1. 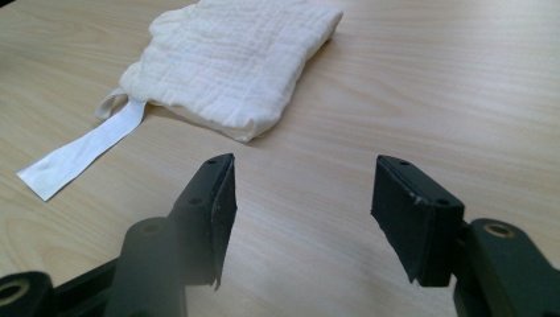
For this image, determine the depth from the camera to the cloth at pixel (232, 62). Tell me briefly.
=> Close to 21.9 centimeters.
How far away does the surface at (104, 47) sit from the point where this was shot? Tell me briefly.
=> About 29.8 centimeters from the camera.
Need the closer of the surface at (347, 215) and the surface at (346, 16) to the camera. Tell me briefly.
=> The surface at (347, 215) is nearer the lens.
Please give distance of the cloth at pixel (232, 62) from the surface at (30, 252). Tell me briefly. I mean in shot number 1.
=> Roughly 17.3 centimeters.
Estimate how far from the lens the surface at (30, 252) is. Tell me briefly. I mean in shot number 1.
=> Around 15.9 centimeters.
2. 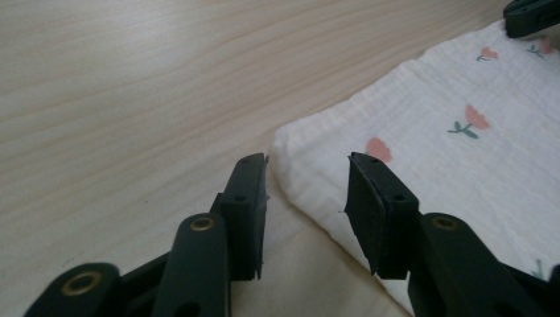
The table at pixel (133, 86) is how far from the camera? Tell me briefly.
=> It's roughly 13.4 centimeters from the lens.
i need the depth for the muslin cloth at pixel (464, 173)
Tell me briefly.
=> Roughly 15.5 centimeters from the viewpoint.
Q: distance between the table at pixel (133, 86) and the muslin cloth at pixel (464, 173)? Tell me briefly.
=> Looks like 17.5 centimeters.
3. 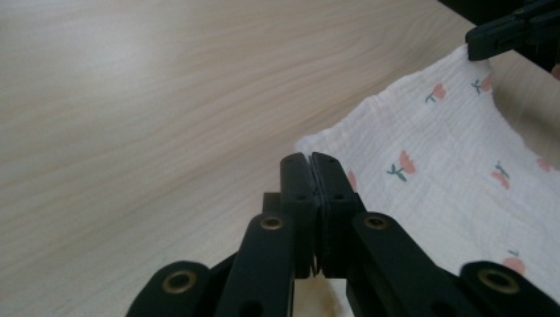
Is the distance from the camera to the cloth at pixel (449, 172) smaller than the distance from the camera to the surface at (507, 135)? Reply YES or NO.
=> YES
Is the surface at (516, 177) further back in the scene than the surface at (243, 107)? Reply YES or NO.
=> YES
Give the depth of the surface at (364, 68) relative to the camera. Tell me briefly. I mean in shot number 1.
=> Roughly 21.0 centimeters.
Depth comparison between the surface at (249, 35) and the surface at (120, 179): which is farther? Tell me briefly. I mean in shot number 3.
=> The surface at (249, 35) is the more distant one.
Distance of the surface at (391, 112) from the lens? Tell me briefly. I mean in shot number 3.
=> The camera is 21.6 centimeters from the surface at (391, 112).
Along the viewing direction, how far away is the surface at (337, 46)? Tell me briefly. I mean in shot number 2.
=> About 18.4 centimeters.
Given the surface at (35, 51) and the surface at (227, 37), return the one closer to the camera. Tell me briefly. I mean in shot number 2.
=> That's the surface at (35, 51).
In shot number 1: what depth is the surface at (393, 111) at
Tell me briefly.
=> That's 18.0 centimeters.
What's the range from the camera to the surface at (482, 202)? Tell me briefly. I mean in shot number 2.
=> Around 14.8 centimeters.
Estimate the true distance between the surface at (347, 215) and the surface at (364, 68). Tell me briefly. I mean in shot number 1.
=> About 11.9 centimeters, straight-line.
